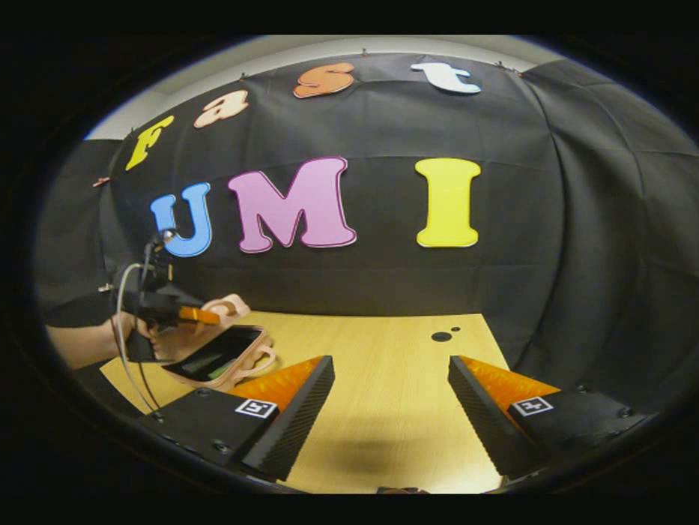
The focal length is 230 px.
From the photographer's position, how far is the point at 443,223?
547 mm

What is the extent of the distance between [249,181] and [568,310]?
3.603ft

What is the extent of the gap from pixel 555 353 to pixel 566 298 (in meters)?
0.23

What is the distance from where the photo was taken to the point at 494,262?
55.7 centimetres

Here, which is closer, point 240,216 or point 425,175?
point 425,175

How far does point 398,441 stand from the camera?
25.1 centimetres

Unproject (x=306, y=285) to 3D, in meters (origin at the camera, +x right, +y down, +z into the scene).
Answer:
(-0.135, 0.078, 0.701)

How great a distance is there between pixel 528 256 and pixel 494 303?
20.9 centimetres

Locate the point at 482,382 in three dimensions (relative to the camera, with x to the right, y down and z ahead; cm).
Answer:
(6.8, 7.1, 8.6)

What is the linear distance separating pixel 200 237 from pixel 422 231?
769mm

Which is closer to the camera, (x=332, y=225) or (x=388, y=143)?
(x=388, y=143)

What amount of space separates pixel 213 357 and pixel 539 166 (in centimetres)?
113.0

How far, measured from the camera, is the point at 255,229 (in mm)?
644

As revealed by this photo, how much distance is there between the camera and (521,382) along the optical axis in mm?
75

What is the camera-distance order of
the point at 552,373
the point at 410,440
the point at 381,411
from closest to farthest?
the point at 410,440 → the point at 381,411 → the point at 552,373

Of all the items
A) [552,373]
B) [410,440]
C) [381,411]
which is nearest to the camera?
[410,440]

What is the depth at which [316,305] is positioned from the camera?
2.390 ft

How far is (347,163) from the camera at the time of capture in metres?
0.53

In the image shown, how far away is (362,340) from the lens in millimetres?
596

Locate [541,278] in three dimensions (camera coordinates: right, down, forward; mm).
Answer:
(617, 42, 534)

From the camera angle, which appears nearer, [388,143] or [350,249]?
[388,143]

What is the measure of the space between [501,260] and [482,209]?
0.604ft

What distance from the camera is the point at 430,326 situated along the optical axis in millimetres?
622
